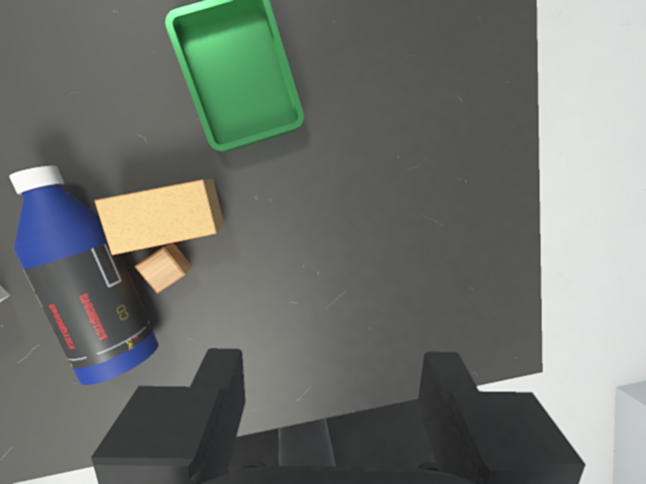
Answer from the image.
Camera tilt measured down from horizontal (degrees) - 77°
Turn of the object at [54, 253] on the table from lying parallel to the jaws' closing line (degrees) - 73°
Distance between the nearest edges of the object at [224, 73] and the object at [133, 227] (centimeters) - 2.5 centimetres
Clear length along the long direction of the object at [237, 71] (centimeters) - 9.8 centimetres
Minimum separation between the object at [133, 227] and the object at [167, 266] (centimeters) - 0.5 centimetres
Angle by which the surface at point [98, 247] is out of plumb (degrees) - 27°
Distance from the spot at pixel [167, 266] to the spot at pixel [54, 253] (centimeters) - 7.7 centimetres
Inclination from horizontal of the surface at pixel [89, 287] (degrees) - 31°
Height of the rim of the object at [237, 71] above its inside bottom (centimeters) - 2.0 centimetres
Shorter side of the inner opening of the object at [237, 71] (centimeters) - 7.1 centimetres
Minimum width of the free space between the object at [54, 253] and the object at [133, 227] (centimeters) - 0.4 centimetres
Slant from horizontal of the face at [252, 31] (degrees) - 0°
